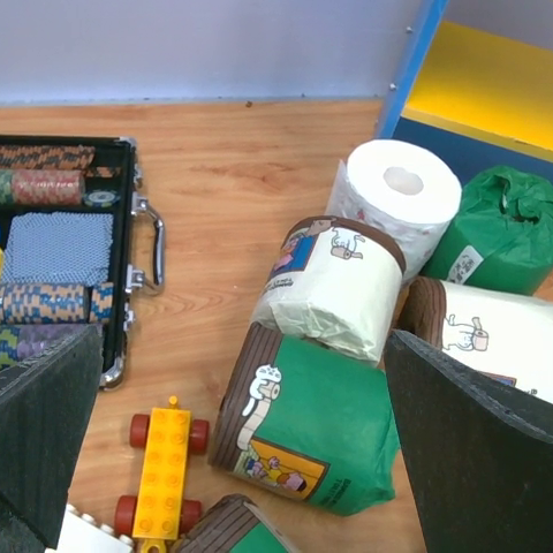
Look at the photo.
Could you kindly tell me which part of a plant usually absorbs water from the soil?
The roots.

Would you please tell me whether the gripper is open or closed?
It is open.

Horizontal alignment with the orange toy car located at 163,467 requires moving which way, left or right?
left

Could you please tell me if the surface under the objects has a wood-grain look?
Yes, it does.

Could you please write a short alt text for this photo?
A gripper reaches over a wooden surface with wrapped paper rolls, a toy vehicle and an open case of poker chips.

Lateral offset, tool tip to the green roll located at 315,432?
right by 4.7 centimeters

